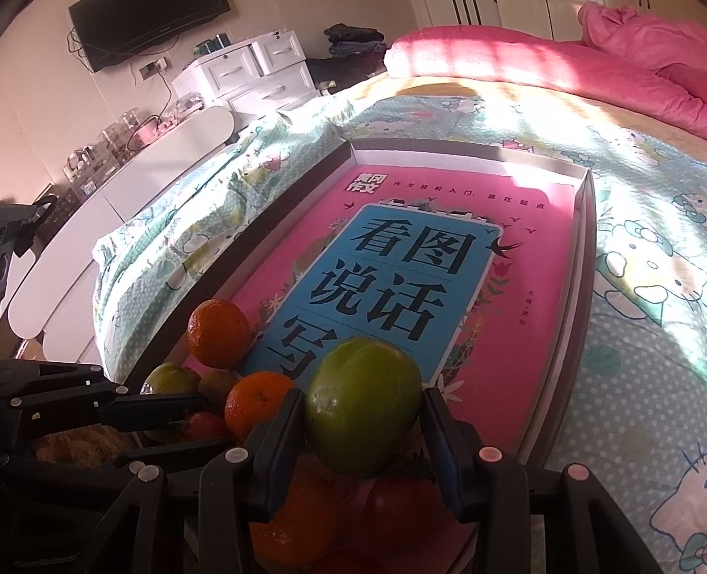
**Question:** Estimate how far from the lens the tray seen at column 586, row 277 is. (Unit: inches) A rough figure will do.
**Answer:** 5 inches

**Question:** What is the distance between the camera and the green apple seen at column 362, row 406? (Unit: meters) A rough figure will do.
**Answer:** 0.09 meters

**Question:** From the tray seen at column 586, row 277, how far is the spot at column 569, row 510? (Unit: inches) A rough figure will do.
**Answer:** 4 inches

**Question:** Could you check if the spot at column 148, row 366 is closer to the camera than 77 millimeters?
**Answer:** No

